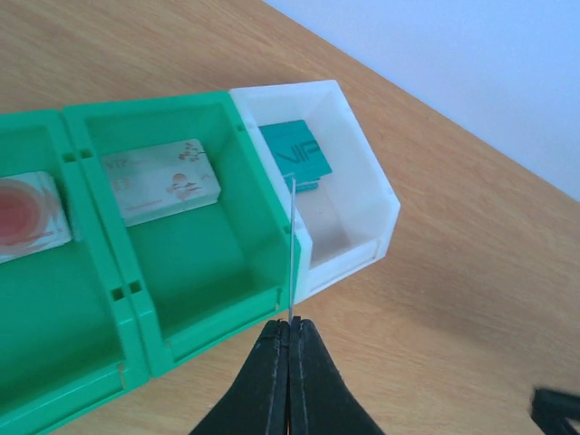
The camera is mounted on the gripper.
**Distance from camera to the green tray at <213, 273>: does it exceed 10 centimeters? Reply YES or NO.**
YES.

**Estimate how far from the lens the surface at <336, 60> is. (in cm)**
About 48.9 centimeters.

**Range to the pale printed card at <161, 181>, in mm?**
About 289 millimeters.

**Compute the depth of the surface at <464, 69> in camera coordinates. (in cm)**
About 48.7 centimeters.

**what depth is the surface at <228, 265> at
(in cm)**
About 31.4 centimeters.

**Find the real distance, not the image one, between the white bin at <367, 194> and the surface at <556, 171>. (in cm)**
About 48.8 centimeters.

